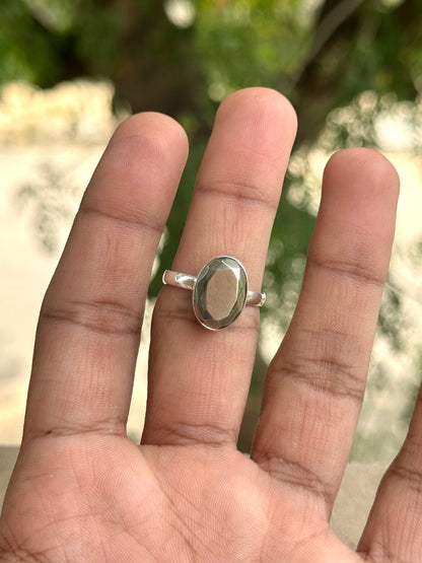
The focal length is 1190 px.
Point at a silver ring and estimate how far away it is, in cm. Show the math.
Position in the image: (217, 291)
Opposite edges: (162, 276), (263, 303)
Apparent size = √((263 − 162)² + (303 − 276)²) = 105 px
Physical size ≈ 2.1 cm
Distance = focal length × physical size / apparent size = 1190 × 2.1 / 105 = 23.8 cm
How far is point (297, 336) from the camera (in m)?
0.244
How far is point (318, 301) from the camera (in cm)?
24.4
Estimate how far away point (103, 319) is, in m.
0.236
